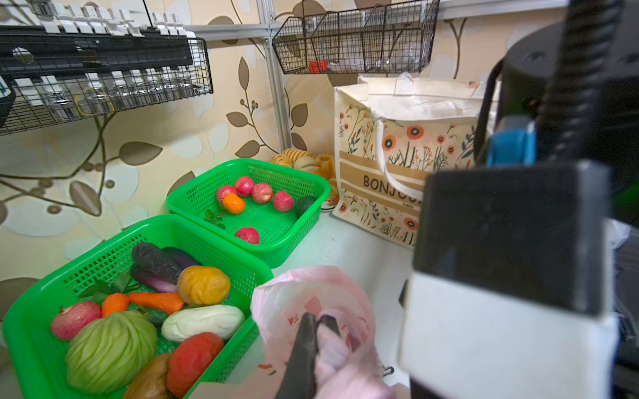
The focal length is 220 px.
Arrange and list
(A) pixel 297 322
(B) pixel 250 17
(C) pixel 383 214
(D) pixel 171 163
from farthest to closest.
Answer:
1. (B) pixel 250 17
2. (D) pixel 171 163
3. (C) pixel 383 214
4. (A) pixel 297 322

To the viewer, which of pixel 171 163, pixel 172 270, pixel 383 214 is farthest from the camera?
pixel 171 163

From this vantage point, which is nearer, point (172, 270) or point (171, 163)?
point (172, 270)

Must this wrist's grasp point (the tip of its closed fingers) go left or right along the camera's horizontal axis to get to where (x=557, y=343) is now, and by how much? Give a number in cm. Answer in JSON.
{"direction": "right", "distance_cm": 3.8}

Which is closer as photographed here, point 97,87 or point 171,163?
point 97,87

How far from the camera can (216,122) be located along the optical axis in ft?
2.116

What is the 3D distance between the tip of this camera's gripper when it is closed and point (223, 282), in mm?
353

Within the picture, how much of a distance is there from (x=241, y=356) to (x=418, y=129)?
450 mm

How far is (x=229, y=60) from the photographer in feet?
2.099

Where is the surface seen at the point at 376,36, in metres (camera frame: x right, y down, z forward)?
(0.143, -0.377, 0.552)

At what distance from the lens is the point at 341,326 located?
0.290 feet

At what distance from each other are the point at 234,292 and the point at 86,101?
0.349 m

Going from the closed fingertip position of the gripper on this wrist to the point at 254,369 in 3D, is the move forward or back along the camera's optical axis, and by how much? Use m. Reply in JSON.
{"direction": "forward", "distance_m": 0.243}

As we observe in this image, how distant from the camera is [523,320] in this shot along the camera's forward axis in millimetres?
38

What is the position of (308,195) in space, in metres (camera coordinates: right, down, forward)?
(-0.029, -0.010, 0.601)

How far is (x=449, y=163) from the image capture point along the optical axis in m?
0.389

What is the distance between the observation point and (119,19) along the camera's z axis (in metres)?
0.307

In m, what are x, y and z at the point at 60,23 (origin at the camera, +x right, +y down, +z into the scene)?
(-0.311, -0.198, 0.268)

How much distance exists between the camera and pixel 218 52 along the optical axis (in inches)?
23.93

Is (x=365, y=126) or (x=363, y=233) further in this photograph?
(x=363, y=233)

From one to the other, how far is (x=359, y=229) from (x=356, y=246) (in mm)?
55

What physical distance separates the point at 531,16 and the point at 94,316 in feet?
3.111

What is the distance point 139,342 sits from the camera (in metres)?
0.312

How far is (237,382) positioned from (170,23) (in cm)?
52.6

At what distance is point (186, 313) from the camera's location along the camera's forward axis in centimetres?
35.7

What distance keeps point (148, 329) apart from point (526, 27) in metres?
0.850

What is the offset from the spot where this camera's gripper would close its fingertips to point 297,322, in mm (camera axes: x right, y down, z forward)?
(-11, 13, 29)
